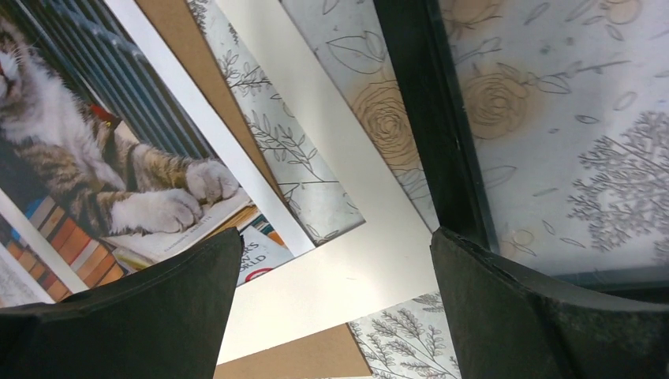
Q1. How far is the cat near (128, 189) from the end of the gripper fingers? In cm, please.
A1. 15.5 cm

